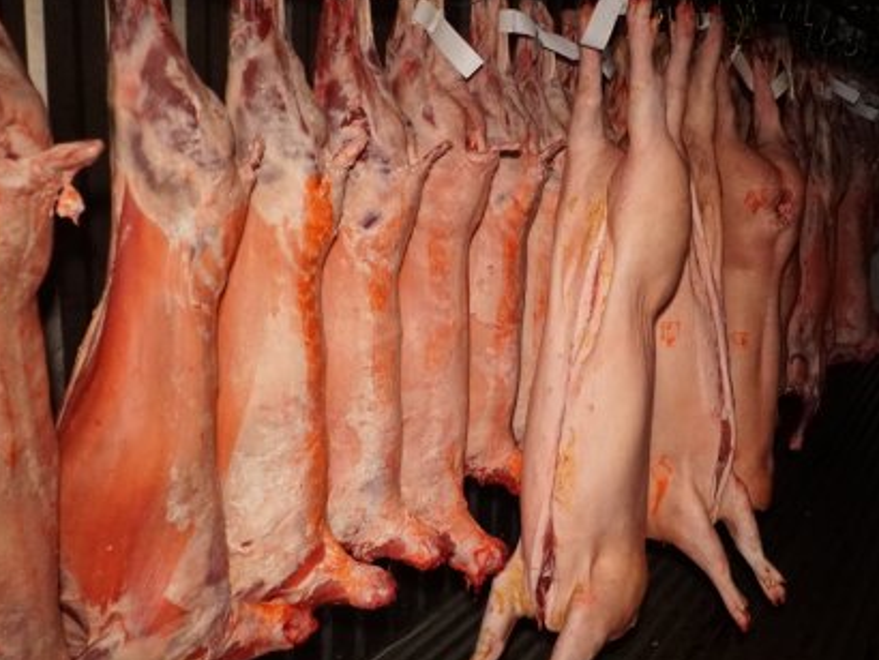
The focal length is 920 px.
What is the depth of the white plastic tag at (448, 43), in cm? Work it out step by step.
Edge pixels: (416, 1), (476, 73)
Actual size ≈ 20.6 cm
Size in the image = √((476 − 416)² + (73 − 1)²) = 94 px
Distance = focal length × actual size / size in the image = 920 × 20.6 / 94 = 201.6 cm
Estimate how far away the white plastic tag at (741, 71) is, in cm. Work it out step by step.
Edge pixels: (732, 50), (754, 89)
Actual size ≈ 15.4 cm
Size in the image = √((754 − 732)² + (89 − 50)²) = 45 px
Distance = focal length × actual size / size in the image = 920 × 15.4 / 45 = 314.8 cm
